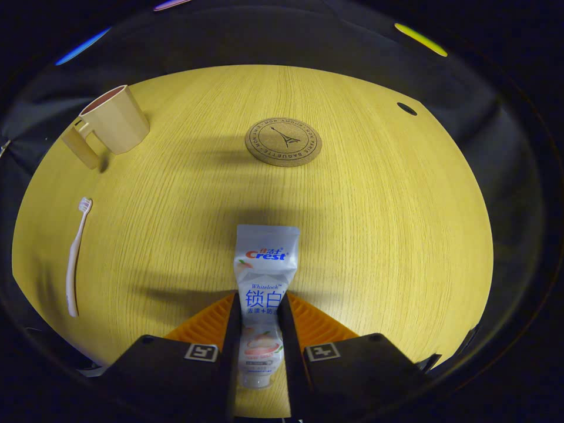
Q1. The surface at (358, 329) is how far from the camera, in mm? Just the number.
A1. 133

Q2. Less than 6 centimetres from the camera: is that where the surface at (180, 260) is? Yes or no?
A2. no

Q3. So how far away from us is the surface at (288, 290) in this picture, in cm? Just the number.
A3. 14.5

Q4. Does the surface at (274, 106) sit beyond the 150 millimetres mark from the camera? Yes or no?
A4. yes

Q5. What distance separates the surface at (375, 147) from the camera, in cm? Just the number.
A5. 23.8

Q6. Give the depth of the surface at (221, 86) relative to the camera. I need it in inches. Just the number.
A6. 11.0

